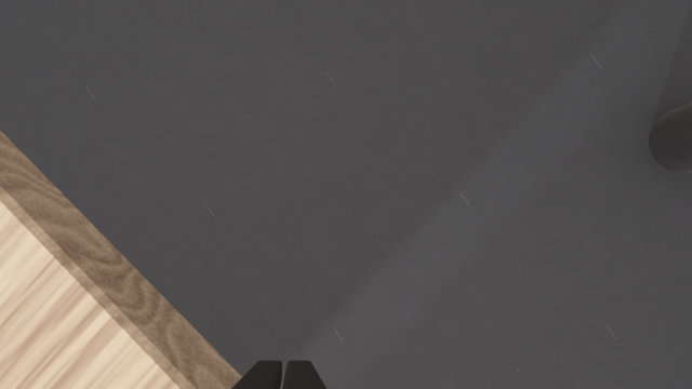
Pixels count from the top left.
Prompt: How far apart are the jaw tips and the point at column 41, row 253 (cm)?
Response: 7.7 centimetres

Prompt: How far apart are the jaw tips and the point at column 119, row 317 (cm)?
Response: 5.4 centimetres

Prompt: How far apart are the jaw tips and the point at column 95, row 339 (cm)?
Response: 5.9 centimetres

